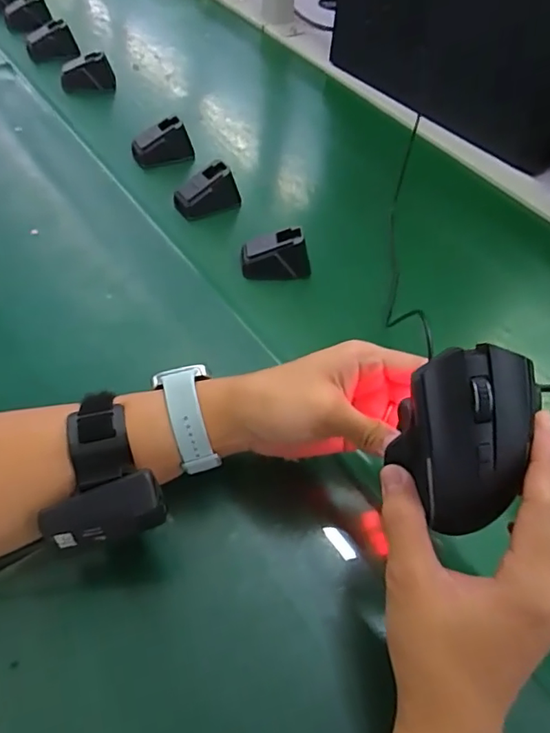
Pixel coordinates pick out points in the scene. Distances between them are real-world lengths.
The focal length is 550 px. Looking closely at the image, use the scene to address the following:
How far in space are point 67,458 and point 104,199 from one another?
1.193 ft

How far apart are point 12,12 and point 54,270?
0.601 metres

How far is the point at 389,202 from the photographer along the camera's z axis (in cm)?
61.1

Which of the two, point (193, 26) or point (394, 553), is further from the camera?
point (193, 26)

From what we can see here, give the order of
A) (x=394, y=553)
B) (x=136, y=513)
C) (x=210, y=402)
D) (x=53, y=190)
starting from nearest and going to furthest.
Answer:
(x=394, y=553) < (x=136, y=513) < (x=210, y=402) < (x=53, y=190)

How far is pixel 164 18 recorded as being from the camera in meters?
1.134

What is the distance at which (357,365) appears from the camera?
13.62 inches

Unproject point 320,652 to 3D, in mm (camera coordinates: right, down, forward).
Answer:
(28, 177, 331)

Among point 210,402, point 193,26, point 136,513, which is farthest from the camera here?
point 193,26

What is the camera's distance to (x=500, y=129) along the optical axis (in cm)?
77.6

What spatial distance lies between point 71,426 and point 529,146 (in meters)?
0.731

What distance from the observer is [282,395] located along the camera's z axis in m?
0.332

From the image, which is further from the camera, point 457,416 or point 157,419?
point 157,419

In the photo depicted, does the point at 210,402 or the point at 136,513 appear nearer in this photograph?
the point at 136,513

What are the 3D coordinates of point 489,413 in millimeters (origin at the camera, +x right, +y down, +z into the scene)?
(101, 22, 253)

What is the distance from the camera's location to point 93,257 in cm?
55.4

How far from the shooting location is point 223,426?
35.4 cm

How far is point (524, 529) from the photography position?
0.816 ft

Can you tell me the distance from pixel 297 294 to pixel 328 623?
0.339 metres

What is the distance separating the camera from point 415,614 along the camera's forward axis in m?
0.261

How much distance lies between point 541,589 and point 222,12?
3.537 feet

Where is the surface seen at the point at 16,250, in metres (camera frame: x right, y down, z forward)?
(-0.257, -0.115, 0.561)

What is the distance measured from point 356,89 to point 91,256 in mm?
479
